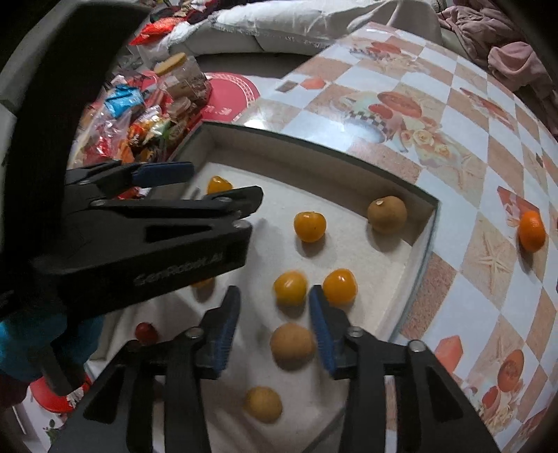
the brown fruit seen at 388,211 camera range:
12.1 cm
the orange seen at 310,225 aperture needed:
2.1 cm
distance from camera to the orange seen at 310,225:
13.3 cm
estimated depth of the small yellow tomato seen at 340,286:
11.8 cm
